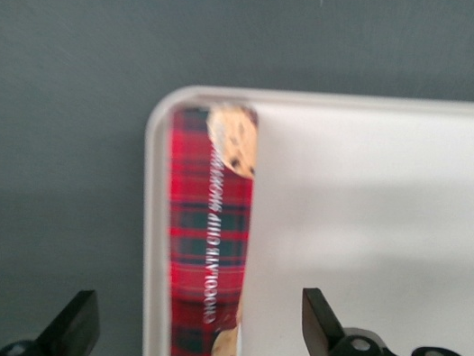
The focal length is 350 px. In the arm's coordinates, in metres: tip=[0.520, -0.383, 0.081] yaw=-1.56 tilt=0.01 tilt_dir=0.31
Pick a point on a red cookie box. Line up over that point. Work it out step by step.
Red cookie box: pixel (210, 256)
Spot straight below the gripper: (200, 268)
Gap right in the picture ≈ 0.005 m
Gap up in the picture ≈ 0.007 m
Picture right, in the arm's axes = (cos(yaw), sin(yaw)) = (cos(-1.56), sin(-1.56)) = (0.011, -1.000)
Picture up, in the arm's axes = (-sin(yaw), cos(yaw)) = (1.000, 0.011)
Move = gap right · picture right + gap up · picture up = 0.005 · (0.011, -1.000) + 0.007 · (1.000, 0.011) = (0.007, -0.005) m
Goal = tip + move = (0.520, -0.383) + (0.007, -0.005) = (0.527, -0.388) m
Distance to move = √(0.007² + (-0.005)²) = 0.009 m
Lined up already (within 0.02 m)? 0.009 < 0.02, so yes
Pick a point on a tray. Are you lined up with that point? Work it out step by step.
Tray: pixel (365, 220)
Spot straight below the gripper: (200, 268)
Gap right in the picture ≈ 0.106 m
Gap up in the picture ≈ 0.013 m
Picture right, in the arm's axes = (cos(yaw), sin(yaw)) = (cos(-1.56), sin(-1.56)) = (0.011, -1.000)
Picture up, in the arm's axes = (-sin(yaw), cos(yaw)) = (1.000, 0.011)
Move = gap right · picture right + gap up · picture up = 0.106 · (0.011, -1.000) + 0.013 · (1.000, 0.011) = (0.014, -0.106) m
Goal = tip + move = (0.520, -0.383) + (0.014, -0.106) = (0.534, -0.489) m
Distance to move = √(0.014² + (-0.106)²) = 0.107 m
Lined up (within 0.02 m)? 0.107 ≥ 0.02, so no
